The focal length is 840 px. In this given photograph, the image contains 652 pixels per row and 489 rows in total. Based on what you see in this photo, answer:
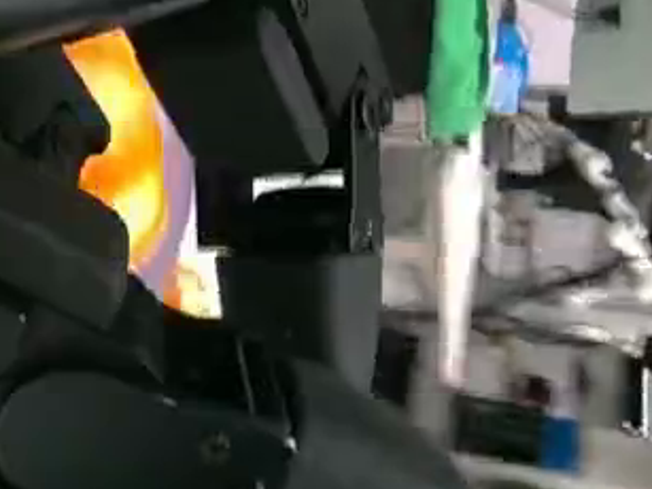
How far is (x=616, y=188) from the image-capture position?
7.258 ft

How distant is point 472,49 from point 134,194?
2.425ft

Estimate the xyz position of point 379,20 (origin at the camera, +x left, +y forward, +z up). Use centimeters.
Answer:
(-5.9, 93.4, 25.3)

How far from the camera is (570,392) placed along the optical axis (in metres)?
5.414

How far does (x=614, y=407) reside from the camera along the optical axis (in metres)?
5.334

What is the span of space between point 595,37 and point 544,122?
85.5 cm

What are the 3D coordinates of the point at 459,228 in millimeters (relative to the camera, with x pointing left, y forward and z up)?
(-220, 1408, 28)

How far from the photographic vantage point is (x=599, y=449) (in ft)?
17.298

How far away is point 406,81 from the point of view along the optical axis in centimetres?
100.0

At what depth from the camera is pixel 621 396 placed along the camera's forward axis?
5340mm

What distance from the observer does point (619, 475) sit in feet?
17.062

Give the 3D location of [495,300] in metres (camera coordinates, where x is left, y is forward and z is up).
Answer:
(-0.518, 2.623, -0.170)

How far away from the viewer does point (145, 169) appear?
29.3 centimetres

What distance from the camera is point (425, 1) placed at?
2.983 feet
